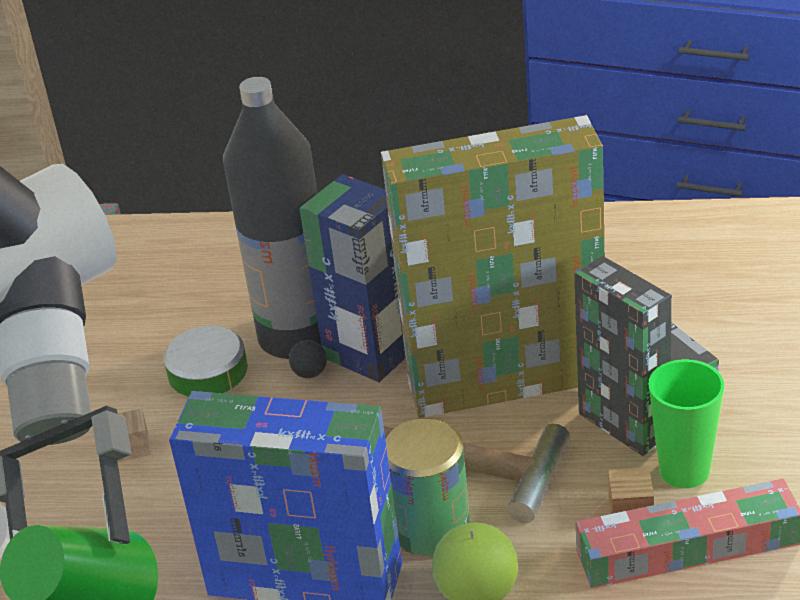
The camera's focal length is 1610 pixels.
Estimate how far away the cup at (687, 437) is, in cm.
153.4
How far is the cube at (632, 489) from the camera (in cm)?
146.0
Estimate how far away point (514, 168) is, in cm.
145.2
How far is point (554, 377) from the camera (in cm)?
161.5
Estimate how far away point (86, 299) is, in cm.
182.3
